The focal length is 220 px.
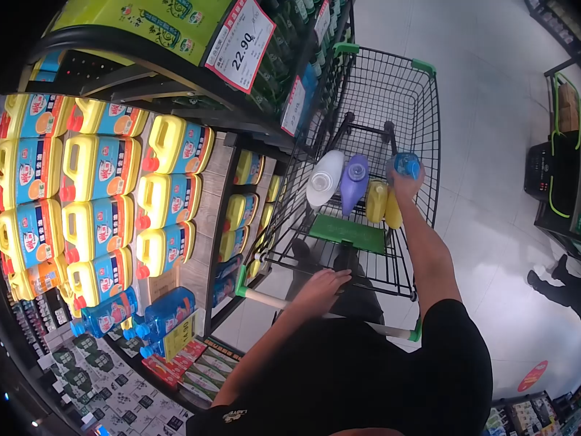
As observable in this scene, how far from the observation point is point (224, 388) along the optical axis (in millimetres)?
349

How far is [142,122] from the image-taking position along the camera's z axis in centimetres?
44.4

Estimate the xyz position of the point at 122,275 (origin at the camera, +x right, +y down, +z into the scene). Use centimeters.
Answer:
(-49.0, 15.3, 49.3)

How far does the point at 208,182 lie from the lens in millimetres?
651

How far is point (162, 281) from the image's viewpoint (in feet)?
2.154

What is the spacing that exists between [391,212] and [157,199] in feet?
2.541

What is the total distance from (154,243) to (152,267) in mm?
75

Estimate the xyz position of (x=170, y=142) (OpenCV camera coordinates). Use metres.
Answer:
(-0.291, -0.186, 0.463)

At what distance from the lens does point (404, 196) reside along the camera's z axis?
1.857 feet

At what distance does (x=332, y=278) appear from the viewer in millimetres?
513

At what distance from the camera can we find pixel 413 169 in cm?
58.2

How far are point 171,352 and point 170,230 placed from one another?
42.0cm

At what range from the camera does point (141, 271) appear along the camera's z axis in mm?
500

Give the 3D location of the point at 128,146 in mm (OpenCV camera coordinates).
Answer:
(-397, -179, 419)

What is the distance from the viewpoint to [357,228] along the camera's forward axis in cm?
72.8

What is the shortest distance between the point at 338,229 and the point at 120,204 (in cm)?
66.2

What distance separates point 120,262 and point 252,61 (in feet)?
1.922
